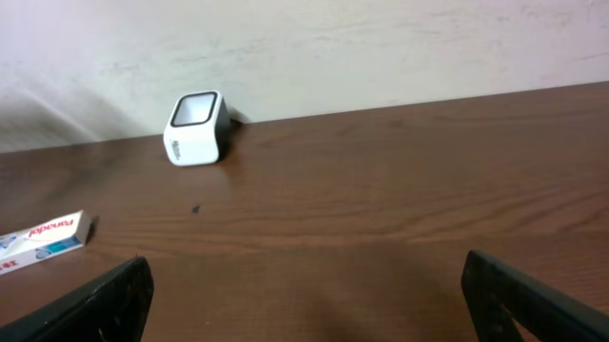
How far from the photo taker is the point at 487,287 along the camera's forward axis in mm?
83

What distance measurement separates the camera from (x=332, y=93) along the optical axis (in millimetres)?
587

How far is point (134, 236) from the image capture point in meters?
0.383

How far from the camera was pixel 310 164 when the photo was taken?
1.512ft

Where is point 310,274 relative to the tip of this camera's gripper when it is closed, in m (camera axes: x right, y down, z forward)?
(0.009, 0.065, 0.199)

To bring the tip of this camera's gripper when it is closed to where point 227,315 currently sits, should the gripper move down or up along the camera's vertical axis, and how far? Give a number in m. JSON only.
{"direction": "down", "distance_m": 0.093}

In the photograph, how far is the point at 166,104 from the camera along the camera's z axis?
622 mm

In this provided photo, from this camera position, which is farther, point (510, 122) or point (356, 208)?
point (510, 122)

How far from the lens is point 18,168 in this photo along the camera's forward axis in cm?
61.8

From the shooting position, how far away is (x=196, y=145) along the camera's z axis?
0.492m

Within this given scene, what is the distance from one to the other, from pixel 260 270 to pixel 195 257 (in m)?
0.079

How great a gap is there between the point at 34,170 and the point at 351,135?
0.618 meters

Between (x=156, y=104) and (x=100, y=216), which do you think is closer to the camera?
(x=100, y=216)

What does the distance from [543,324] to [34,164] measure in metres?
0.820

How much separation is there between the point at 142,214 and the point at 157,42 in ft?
1.072

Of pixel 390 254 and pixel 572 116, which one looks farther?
pixel 572 116

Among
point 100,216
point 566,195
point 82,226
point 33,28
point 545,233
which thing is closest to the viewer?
point 545,233

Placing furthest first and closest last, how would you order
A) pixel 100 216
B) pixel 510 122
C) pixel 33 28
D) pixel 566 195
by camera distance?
pixel 33 28, pixel 510 122, pixel 100 216, pixel 566 195

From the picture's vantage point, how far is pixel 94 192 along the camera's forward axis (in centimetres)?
49.2

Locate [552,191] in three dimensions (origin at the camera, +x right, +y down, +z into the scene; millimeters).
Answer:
(275, 24, 335)

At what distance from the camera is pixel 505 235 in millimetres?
296

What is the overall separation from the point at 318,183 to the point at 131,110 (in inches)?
17.92

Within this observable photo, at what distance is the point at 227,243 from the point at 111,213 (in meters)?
0.207

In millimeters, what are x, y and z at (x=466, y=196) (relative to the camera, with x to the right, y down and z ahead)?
(188, 30, 350)

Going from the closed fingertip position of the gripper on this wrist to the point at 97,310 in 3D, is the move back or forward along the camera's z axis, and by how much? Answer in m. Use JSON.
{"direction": "back", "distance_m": 0.024}

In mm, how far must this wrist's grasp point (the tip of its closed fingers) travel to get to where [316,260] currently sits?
219

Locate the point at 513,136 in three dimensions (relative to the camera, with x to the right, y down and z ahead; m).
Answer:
(0.303, -0.048, 0.439)
